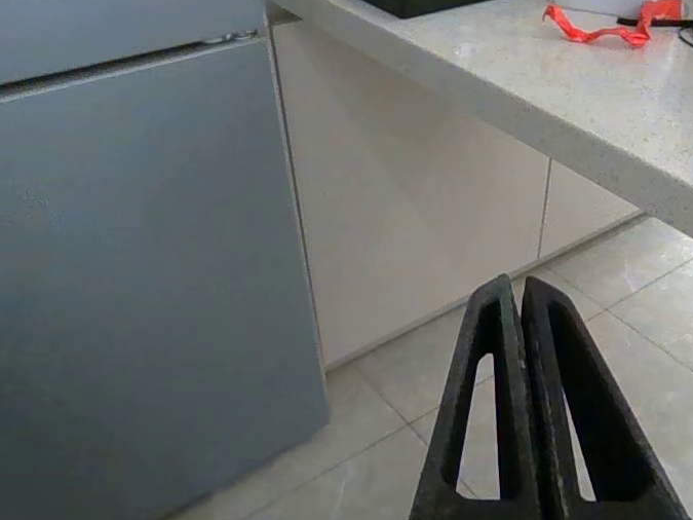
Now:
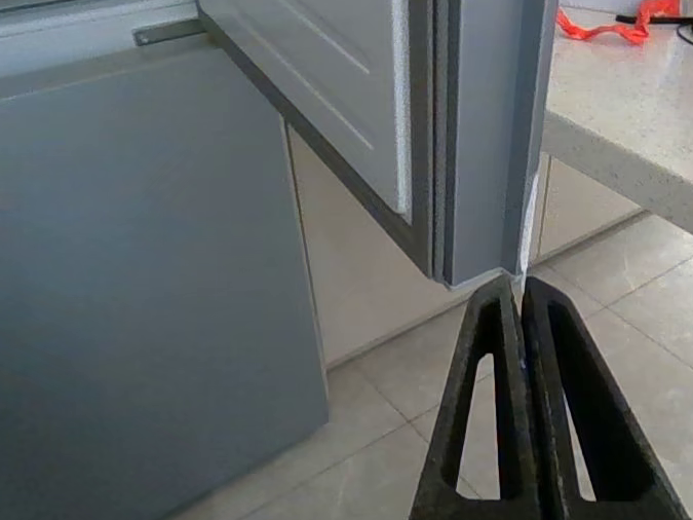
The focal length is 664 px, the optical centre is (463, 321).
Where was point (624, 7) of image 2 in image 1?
[626, 10]
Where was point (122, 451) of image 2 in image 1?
[121, 453]
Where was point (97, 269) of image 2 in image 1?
[96, 271]
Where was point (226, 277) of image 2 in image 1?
[225, 279]
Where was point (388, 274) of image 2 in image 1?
[388, 276]
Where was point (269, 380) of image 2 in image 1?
[268, 382]
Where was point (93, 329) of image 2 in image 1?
[92, 330]
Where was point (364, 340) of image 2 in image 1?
[364, 342]
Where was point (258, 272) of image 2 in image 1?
[257, 274]
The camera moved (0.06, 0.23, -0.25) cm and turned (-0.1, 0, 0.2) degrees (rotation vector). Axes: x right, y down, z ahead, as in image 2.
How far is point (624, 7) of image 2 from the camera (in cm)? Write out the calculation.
Match in image 1: (626, 10)
Lens distortion: small
Corrected for the turn = (626, 10) rotated by (0.1, 0, -0.2) degrees = (625, 8)
Disparity in x = 625 - 624 = 1 px, too small to triangulate
Estimated depth ≈ 71.0 cm
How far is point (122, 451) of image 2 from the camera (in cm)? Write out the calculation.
Match in image 1: (121, 453)
Lens distortion: small
Corrected for the turn = (121, 453) rotated by (0.1, 0, -0.2) degrees = (122, 453)
Disparity in y = 453 - 451 = 2 px, too small to triangulate
Estimated depth ≈ 99.6 cm
